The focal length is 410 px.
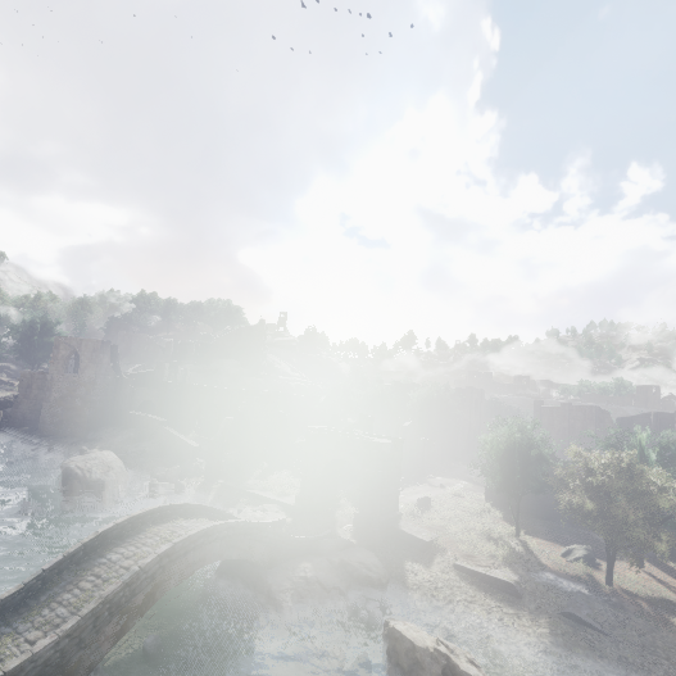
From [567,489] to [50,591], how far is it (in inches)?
1059

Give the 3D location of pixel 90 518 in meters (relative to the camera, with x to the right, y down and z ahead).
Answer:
(-18.45, 13.63, 30.45)

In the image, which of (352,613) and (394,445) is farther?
(394,445)

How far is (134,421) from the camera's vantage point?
48318mm

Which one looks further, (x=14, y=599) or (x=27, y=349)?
(x=27, y=349)

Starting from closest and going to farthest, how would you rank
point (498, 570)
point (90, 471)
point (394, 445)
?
point (498, 570) → point (394, 445) → point (90, 471)

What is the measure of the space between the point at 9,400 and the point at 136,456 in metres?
24.4

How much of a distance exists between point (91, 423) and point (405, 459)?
38.1 meters

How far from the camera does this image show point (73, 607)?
14.5m

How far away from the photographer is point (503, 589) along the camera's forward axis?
76.1 feet

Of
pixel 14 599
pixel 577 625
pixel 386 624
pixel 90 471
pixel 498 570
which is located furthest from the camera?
pixel 90 471

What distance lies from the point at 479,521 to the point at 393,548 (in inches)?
406

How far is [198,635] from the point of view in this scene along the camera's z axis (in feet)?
60.3

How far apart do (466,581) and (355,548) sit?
22.1 ft

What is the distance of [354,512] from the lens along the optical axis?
2943cm

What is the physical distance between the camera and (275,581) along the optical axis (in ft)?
66.9

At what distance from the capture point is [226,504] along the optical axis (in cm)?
3267

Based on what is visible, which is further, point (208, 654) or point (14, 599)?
point (208, 654)

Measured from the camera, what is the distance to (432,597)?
22.5 metres

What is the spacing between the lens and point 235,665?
1683 centimetres

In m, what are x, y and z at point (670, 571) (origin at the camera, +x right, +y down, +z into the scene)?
(23.69, 16.77, 28.82)

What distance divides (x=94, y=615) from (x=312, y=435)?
65.8 ft

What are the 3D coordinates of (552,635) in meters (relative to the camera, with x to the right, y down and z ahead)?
(10.67, 14.90, 20.09)
